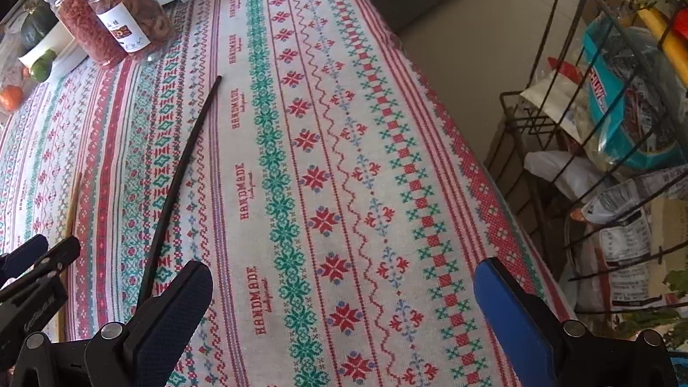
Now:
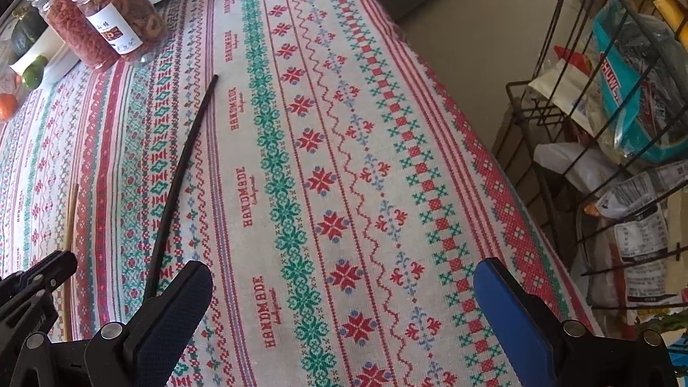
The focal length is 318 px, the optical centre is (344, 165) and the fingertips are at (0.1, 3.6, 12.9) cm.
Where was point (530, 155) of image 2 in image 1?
[521, 163]
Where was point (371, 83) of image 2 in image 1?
[365, 88]
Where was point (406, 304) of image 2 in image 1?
[391, 297]
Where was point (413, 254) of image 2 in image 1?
[399, 249]
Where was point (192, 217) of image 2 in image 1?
[192, 209]
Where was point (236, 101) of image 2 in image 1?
[238, 101]
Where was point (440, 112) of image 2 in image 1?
[430, 117]
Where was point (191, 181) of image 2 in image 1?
[192, 175]
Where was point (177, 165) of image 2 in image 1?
[179, 160]
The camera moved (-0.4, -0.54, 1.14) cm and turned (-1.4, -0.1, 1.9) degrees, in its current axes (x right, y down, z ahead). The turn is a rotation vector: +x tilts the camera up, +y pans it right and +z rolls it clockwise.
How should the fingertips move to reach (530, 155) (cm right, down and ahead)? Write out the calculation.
In image 1: (521, 163)
Lens distortion: too large to triangulate
Estimated depth ≈ 28.5 cm
Right of the camera ≈ 18.9 cm
Down from the camera ≈ -1.1 cm
From the fingertips = (right, down, depth) - fingertips = (18.9, -1.1, 28.5) - (0.1, 3.6, 12.9) = (18.8, -4.7, 15.6) cm
Between the fingers? no
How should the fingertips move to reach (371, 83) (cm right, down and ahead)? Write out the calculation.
In image 1: (365, 88)
Lens distortion: small
Without the rotation = (365, 88) rotated by (1.4, 0.1, -1.9) degrees = (363, 79)
Disparity in x = 363 - 371 = -8 px, too small to triangulate
Estimated depth ≈ 21.2 cm
Right of the camera ≈ 1.8 cm
Down from the camera ≈ -5.7 cm
From the fingertips = (right, down, depth) - fingertips = (1.8, -5.7, 21.2) - (0.1, 3.6, 12.9) = (1.7, -9.3, 8.3) cm
Between the fingers? no
